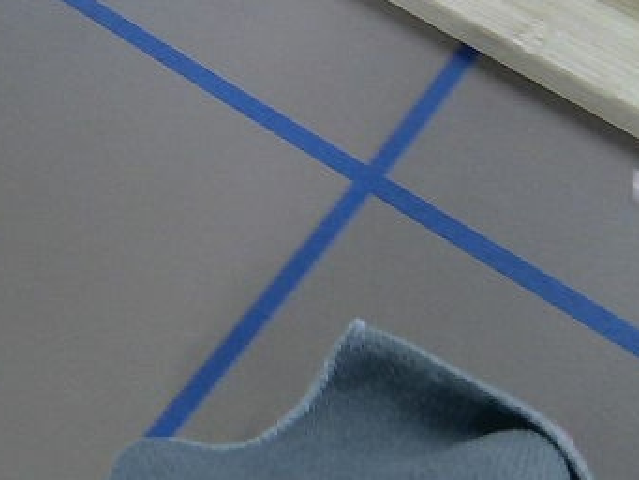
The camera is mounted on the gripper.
Estimate the camera's range to point (591, 162). Give it in cm. Round it. Format: JSON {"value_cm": 38}
Report the depth value at point (195, 434). Give it in cm. Round it. Format: JSON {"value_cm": 35}
Judge whether point (441, 98) lies more than 70 centimetres away from the camera. Format: JSON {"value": false}
Give an estimate of the distance between point (591, 162) and point (441, 98). Give it in cm. Round it. Format: JSON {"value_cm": 7}
Estimate the camera's range to point (167, 261). Give it in cm. Round it. Format: JSON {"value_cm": 38}
Please compute the straight-line distance between point (523, 366) and point (379, 280). Give it in cm. Round it. Format: JSON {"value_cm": 7}
Give the depth of point (523, 366) relative to the camera. Give it in cm. Round it. Format: JSON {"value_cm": 35}
